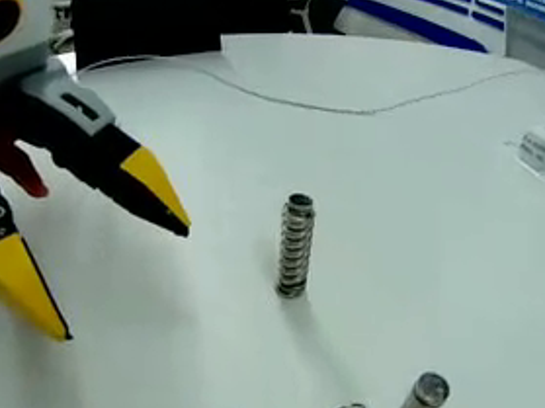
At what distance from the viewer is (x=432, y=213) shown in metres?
0.286

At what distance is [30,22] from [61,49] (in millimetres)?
4377

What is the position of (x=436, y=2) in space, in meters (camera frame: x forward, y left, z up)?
(2.713, -1.185, 1.585)

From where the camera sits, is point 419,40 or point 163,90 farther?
point 419,40

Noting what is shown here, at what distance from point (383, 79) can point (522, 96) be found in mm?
292

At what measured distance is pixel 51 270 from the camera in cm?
21.8

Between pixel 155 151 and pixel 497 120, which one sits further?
pixel 497 120

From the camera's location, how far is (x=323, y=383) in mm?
170

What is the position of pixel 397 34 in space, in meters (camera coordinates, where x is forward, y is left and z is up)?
(3.264, -1.033, 1.510)

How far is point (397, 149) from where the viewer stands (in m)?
0.368

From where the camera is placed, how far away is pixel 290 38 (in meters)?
0.728

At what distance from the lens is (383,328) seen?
198 mm

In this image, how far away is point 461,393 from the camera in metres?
0.165

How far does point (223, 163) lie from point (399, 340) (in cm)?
19.6

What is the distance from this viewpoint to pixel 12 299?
131 millimetres

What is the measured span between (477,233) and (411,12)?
3.340 m

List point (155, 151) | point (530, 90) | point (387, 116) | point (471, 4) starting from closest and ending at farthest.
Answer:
point (155, 151), point (387, 116), point (530, 90), point (471, 4)

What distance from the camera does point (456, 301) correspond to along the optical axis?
0.705 feet

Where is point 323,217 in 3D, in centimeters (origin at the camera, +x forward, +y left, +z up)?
(27.3, -3.4, -0.9)

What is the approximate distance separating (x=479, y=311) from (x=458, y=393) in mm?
62

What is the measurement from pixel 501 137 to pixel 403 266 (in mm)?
298

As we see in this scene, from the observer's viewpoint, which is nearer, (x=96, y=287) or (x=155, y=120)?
(x=96, y=287)

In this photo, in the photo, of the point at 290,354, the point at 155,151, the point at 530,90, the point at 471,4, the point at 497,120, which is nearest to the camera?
the point at 290,354
